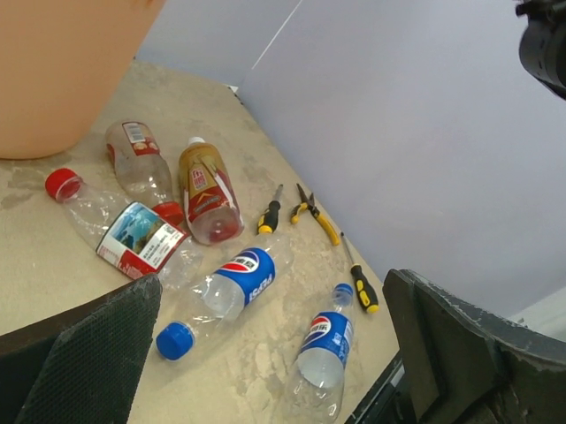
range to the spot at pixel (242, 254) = 46 centimeters
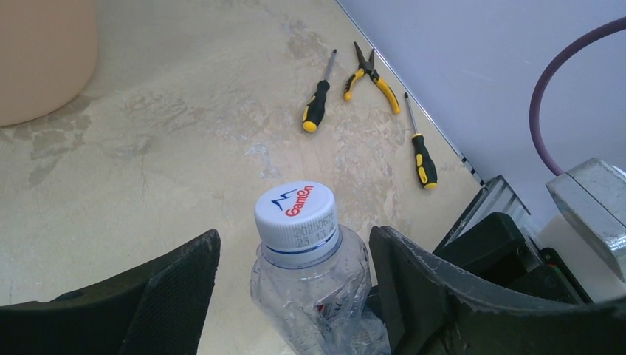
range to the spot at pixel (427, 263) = 10 centimeters
